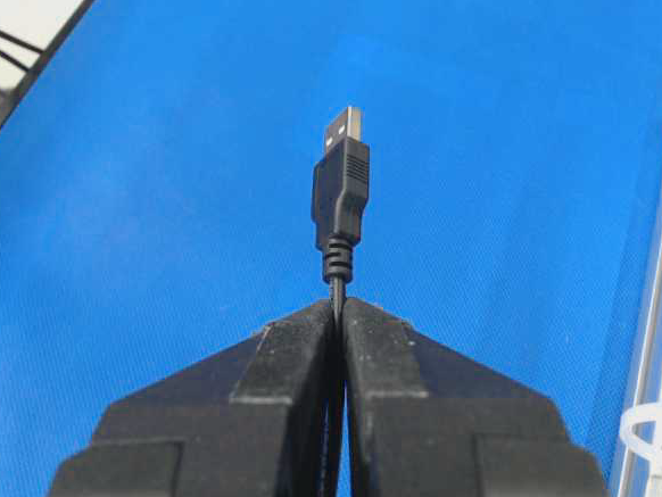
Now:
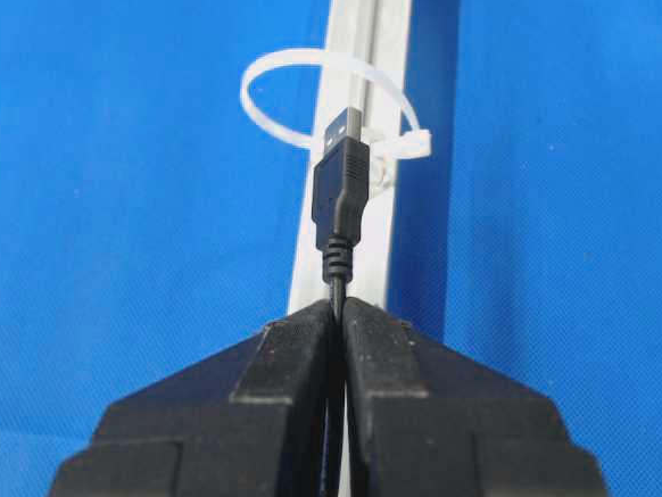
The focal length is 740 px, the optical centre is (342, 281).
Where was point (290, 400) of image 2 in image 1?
on the gripper
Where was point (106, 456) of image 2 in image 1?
on the gripper
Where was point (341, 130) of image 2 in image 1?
moved
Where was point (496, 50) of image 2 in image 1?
out of view
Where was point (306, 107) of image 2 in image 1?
[613, 367]
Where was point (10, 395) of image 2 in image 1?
out of view
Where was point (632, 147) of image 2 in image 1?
out of view
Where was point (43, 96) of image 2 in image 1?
hidden
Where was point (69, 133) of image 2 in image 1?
hidden
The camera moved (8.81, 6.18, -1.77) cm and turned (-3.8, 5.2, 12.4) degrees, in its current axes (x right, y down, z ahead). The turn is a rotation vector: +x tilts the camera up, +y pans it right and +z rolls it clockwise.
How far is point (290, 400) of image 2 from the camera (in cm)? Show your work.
Match in image 1: it moves with the camera, so can't triangulate
Depth by eye ≈ 9.7 cm
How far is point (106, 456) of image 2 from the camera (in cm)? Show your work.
Match in image 1: it moves with the camera, so can't triangulate
Depth by eye ≈ 8.2 cm
